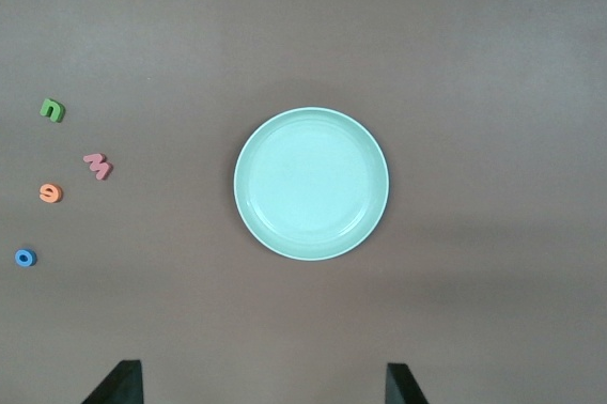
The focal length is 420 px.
[INFO] jaw alignment to the blue plate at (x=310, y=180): right by 3 cm, up by 7 cm
[INFO] lens-to-blue plate distance: 55 cm
